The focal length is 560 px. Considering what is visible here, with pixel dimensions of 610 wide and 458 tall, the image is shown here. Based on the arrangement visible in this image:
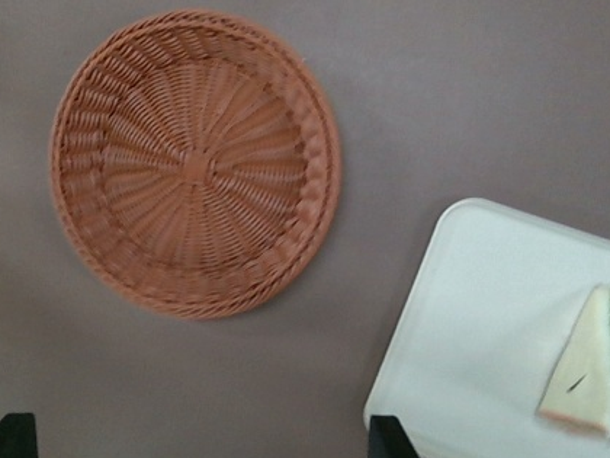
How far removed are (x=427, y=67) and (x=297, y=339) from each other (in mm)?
301

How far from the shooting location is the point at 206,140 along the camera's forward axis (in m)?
0.569

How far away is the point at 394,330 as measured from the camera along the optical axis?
58.4 cm

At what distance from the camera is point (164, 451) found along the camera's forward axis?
24.74 inches

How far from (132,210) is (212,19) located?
0.212 m

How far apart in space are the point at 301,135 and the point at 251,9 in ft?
0.451

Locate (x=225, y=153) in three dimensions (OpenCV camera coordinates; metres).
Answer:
(-0.081, -0.076, 0.569)

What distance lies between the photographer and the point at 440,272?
0.571m

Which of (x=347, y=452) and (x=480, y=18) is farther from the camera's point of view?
(x=347, y=452)

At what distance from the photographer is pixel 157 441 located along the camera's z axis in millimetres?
628

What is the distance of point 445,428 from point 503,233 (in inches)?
8.15

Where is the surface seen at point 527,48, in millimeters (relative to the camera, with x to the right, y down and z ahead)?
(204, -166, 543)

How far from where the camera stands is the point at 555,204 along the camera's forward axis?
0.555m

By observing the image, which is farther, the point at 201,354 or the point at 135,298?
the point at 201,354

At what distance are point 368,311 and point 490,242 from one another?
0.448ft

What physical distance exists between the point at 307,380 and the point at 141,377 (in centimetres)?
18.9

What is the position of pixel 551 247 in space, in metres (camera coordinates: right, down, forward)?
(0.232, 0.018, 0.558)

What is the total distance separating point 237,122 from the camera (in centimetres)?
56.4

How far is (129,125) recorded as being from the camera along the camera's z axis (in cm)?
57.7

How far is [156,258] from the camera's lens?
58.7 cm

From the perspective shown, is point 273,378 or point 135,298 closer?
point 135,298
